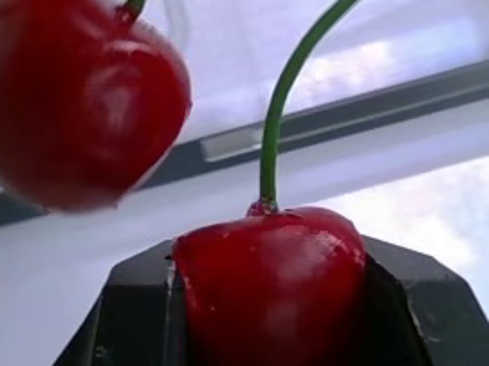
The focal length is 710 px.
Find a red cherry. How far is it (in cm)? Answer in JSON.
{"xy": [74, 101], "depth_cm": 8.9}
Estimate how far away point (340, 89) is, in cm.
79.7
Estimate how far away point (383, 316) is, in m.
0.082
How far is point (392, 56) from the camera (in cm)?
80.0
